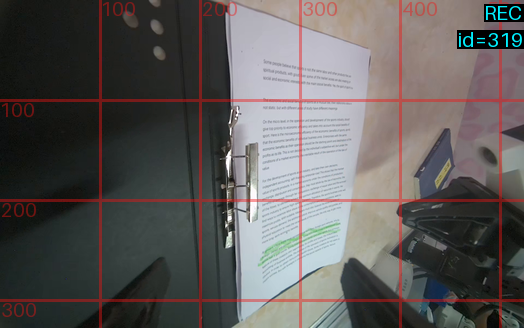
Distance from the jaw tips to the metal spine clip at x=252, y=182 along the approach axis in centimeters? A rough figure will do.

About 8 cm.

